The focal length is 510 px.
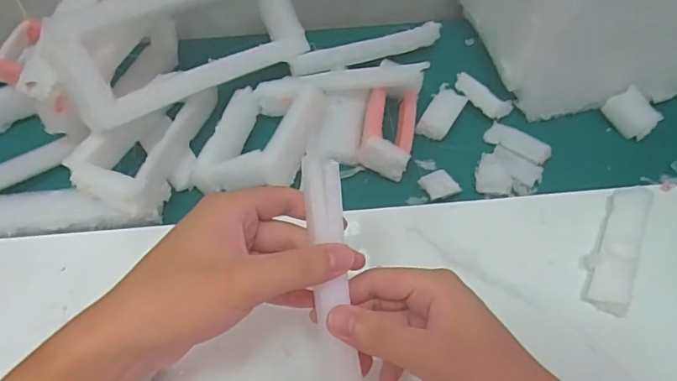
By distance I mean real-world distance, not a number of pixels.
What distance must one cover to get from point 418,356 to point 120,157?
33.3 centimetres

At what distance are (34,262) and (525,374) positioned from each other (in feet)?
1.33

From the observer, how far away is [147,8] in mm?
457

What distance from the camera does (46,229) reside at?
0.44 m

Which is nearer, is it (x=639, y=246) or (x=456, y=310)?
(x=456, y=310)

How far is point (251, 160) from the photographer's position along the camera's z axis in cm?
43.1

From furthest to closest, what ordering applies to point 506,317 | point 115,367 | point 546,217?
point 546,217
point 506,317
point 115,367

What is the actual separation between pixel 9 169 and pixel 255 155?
0.750 feet

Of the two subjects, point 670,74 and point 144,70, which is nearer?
point 670,74

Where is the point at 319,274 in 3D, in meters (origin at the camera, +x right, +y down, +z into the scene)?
(-0.010, 0.043, 0.263)

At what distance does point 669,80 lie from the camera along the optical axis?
1.674ft

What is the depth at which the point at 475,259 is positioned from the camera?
417 millimetres

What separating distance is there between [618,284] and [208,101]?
397 millimetres

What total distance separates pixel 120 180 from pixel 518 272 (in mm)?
325

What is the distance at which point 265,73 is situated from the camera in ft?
1.79

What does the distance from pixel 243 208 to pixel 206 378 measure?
6.00 inches

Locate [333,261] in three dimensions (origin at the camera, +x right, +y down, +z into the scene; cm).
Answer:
(-0.2, 3.7, 26.8)

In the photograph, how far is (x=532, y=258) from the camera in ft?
1.37

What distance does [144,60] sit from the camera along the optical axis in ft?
1.83

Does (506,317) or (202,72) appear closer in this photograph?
(506,317)

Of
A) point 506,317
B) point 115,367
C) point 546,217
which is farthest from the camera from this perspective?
point 546,217

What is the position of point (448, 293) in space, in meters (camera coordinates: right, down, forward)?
(0.062, 0.057, 0.287)

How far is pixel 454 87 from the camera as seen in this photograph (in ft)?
1.72
